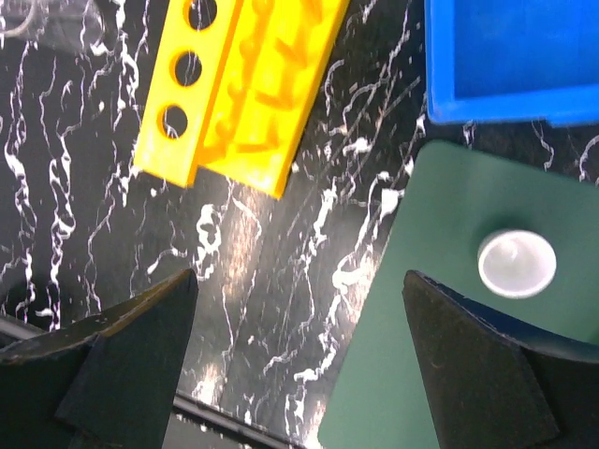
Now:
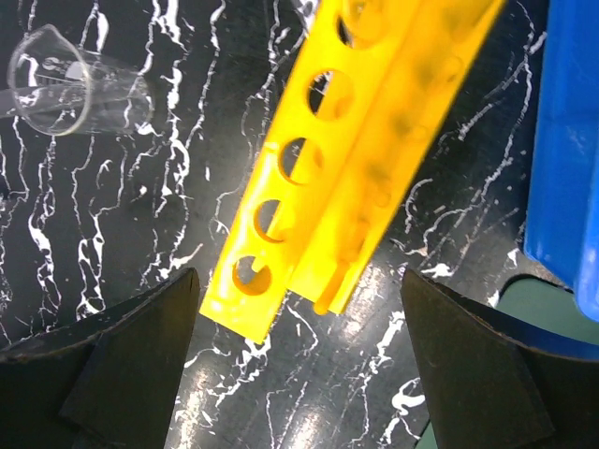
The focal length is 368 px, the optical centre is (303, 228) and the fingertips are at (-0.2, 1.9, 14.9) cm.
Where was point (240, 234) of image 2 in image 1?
[157, 86]
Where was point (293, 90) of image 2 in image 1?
out of view
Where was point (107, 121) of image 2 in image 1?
[62, 35]
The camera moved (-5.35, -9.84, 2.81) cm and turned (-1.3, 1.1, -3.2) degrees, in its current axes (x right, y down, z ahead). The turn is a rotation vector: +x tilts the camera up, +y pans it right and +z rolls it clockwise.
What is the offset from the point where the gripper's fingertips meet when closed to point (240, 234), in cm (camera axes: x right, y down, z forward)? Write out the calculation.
Same point in image 1: (157, 86)
Lens distortion: small
Without the rotation = (157, 86) rotated by (1.3, -1.1, 3.2) degrees = (156, 67)
Parallax in y = 67 - 234 = -167 px
Pixels from centre = 67 - 228 = -161 px
Depth = (focal length × move down - pixels from centre × move ahead) / parallax = (368 × (-9.84) - (-161) × 2.81) / (-167) = (-3621.12 - (-452.41)) / (-167) = -3168.71 / (-167) = 19.0 cm
Right of the camera = (x - centre x) × depth / focal length = (240 - 303) × 19.0 / 368 = -3.3 cm
Down from the camera = (y - centre y) × depth / focal length = (234 - 228) × 19.0 / 368 = 0.3 cm
From the fingertips = (right, down, depth) - fingertips = (-3.3, 0.3, 19.0) - (-0.2, 1.9, 14.9) = (-3.1, -1.6, 4.1) cm
Between the fingers? no
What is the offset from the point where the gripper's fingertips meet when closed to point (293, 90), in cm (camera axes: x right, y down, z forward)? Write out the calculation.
Same point in image 1: out of view, so can't triangulate
Depth by eye ≈ 16.4 cm
Right of the camera = (x - centre x) × depth / focal length = (293 - 303) × 16.4 / 368 = -0.4 cm
Down from the camera = (y - centre y) × depth / focal length = (90 - 228) × 16.4 / 368 = -6.1 cm
From the fingertips = (right, down, depth) - fingertips = (-0.4, -6.1, 16.4) - (-0.2, 1.9, 14.9) = (-0.2, -8.0, 1.5) cm
Between the fingers? no
